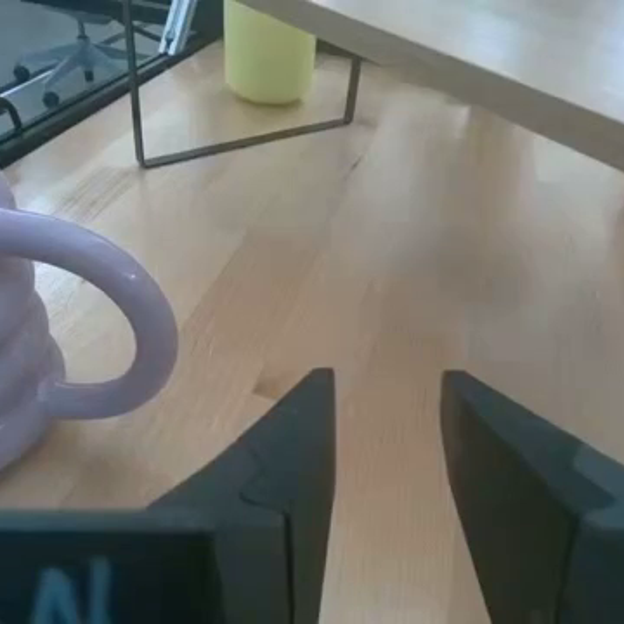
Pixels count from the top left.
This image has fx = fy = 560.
**How far in the gripper's pointing direction does the handle at x=26, y=234 lie beyond the fingertips? (in inches)**
2.6 inches

**What move in the plane perpendicular to the gripper's axis makes the tool tip face the handle at x=26, y=234 head-on? (in inches)**
left: 3.9 inches, then up: 0.7 inches

